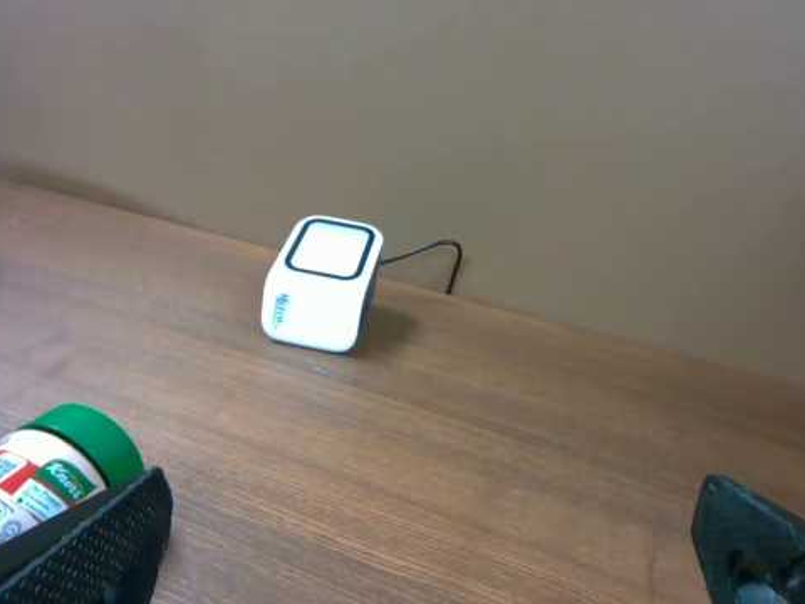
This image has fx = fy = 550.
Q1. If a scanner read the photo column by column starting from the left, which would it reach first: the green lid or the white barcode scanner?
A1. the green lid

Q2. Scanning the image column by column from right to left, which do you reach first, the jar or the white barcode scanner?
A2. the white barcode scanner

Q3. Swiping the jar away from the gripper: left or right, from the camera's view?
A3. left

